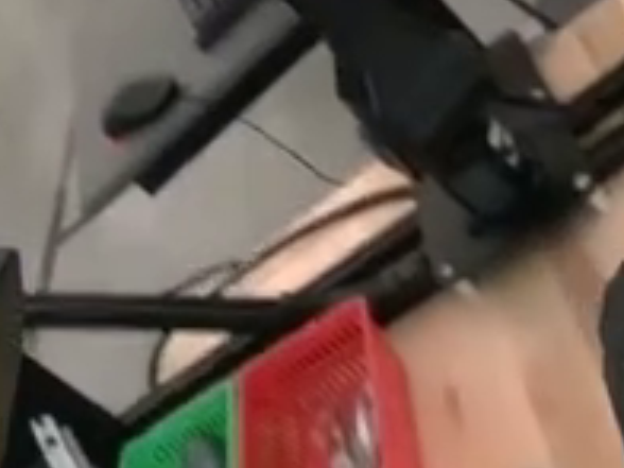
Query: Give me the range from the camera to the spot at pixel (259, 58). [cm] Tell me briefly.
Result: Measured from the camera, the spot at pixel (259, 58) is 105 cm away.
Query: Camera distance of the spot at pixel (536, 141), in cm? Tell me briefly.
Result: Relative to the camera, the spot at pixel (536, 141) sits at a depth of 70 cm.
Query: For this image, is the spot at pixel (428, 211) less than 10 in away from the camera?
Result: no
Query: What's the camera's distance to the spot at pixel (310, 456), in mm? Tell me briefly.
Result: The spot at pixel (310, 456) lies at roughly 717 mm from the camera.
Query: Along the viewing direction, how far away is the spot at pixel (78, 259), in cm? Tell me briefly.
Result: Measured from the camera, the spot at pixel (78, 259) is 323 cm away.
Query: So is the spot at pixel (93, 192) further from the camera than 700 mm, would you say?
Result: yes
